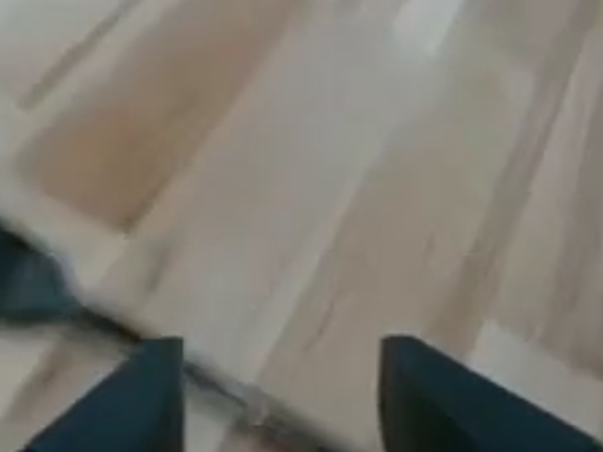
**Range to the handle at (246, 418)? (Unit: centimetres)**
19.8cm

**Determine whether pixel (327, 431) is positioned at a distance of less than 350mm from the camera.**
yes

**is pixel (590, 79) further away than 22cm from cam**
yes

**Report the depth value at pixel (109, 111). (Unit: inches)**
9.5in

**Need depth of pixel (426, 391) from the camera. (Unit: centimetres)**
8.9cm

